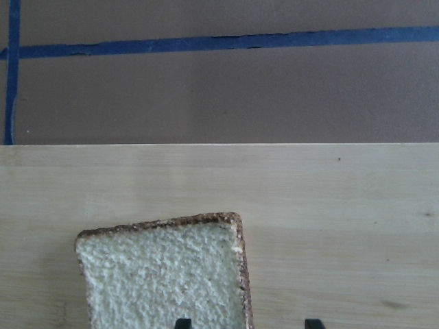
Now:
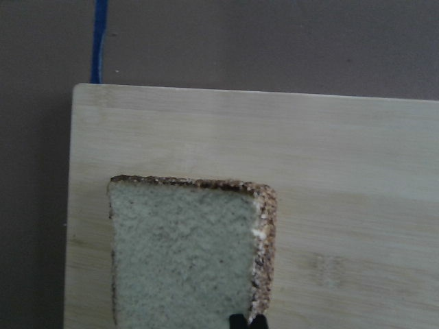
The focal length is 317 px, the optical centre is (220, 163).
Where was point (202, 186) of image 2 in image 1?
moved
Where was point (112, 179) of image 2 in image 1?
moved
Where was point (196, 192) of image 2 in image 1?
moved
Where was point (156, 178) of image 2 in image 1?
moved
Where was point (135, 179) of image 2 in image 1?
moved
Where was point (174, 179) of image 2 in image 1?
moved
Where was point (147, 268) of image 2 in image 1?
moved
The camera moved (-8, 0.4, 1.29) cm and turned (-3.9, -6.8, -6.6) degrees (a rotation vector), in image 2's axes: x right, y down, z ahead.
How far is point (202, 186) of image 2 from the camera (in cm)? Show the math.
In image 1: it moved, so can't triangulate
Depth by eye ≈ 14.5 cm
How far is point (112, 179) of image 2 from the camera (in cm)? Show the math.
In image 1: it moved, so can't triangulate
Depth by eye ≈ 16.1 cm
